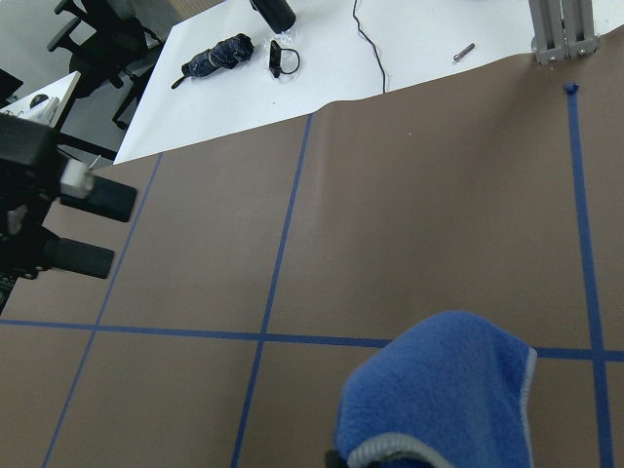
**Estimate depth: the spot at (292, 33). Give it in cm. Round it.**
116 centimetres

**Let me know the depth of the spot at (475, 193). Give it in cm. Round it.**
56 centimetres

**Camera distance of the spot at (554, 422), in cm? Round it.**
42 centimetres

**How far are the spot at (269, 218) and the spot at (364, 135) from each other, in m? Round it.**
0.20 metres

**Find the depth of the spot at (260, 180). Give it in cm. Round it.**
79 centimetres

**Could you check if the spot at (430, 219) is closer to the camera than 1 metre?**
yes

